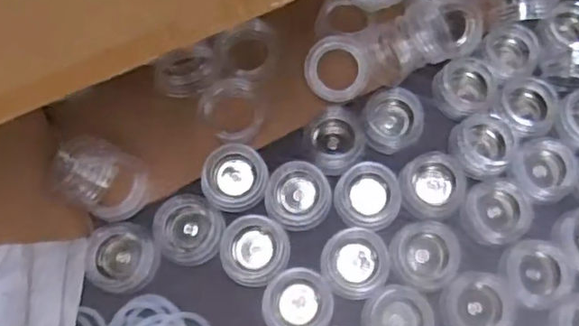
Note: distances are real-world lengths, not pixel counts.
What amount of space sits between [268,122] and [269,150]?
3.5cm

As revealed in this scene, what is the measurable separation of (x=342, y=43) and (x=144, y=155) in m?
0.231

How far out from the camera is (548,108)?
56.1 cm

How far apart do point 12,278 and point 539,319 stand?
482mm

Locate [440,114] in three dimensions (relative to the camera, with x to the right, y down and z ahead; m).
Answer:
(0.161, -0.052, 0.587)

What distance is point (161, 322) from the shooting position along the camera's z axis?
1.765 ft

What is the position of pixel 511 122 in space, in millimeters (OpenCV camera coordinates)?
(227, -41, 558)

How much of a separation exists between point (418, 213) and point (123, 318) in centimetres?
29.2

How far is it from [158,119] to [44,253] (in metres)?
0.162

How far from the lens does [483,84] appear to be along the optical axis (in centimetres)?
57.0

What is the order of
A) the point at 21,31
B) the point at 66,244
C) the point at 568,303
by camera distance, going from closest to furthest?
1. the point at 21,31
2. the point at 568,303
3. the point at 66,244

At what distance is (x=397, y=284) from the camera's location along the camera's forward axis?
535mm

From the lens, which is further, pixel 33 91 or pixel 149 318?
pixel 149 318

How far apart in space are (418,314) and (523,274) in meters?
0.105

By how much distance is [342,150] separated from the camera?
575 millimetres

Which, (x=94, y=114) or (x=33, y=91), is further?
(x=94, y=114)

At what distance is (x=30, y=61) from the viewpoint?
1.116 ft

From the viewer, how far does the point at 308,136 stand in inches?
22.45

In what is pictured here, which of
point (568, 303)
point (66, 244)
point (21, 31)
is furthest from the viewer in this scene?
point (66, 244)

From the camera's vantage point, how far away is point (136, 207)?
22.77 inches

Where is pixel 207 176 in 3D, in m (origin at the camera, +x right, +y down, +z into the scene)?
(-0.077, 0.012, 0.555)

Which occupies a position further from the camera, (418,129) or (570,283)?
(418,129)

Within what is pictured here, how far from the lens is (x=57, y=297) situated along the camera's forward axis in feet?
1.795
